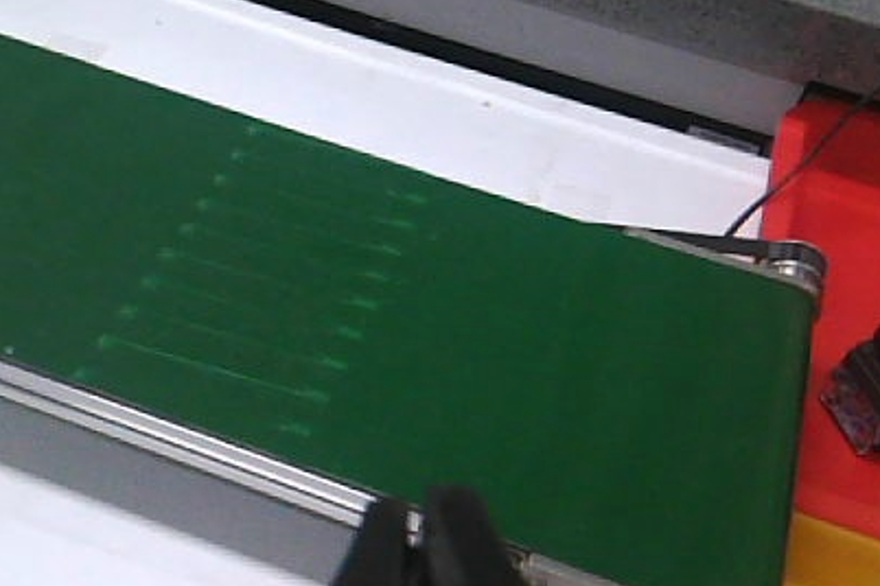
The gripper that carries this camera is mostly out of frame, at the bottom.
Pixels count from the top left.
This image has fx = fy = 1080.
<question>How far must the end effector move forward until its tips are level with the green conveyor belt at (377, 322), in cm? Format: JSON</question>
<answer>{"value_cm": 26}</answer>
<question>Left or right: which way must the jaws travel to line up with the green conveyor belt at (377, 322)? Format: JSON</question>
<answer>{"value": "left"}</answer>
